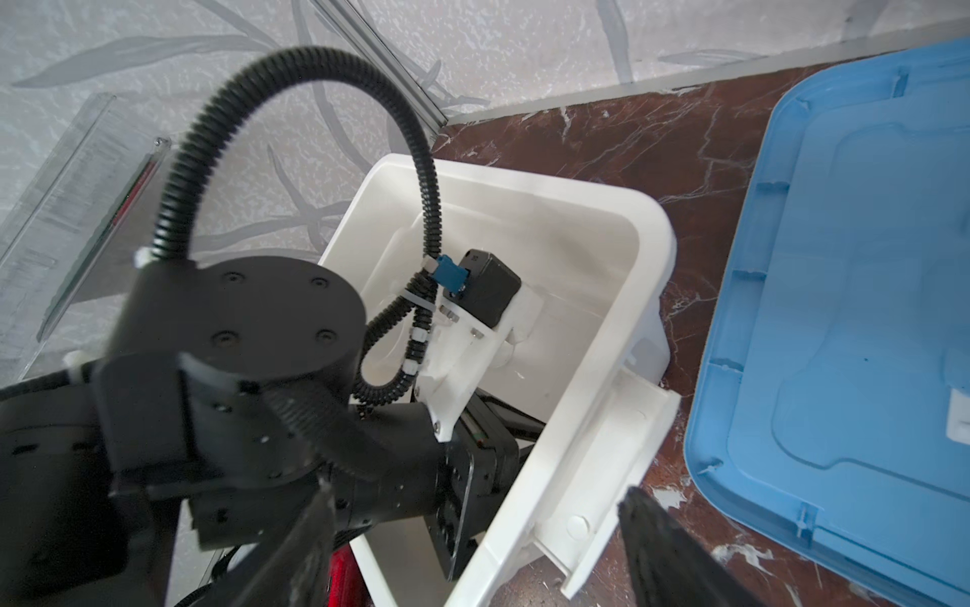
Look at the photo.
<question>If the photo were rotated a quarter turn clockwise, would the blue lid end up nearer the top or bottom? Format: JSON</question>
<answer>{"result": "bottom"}</answer>
<question>Where should a text box go to avoid covering the blue lid, left or right? Format: JSON</question>
<answer>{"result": "left"}</answer>
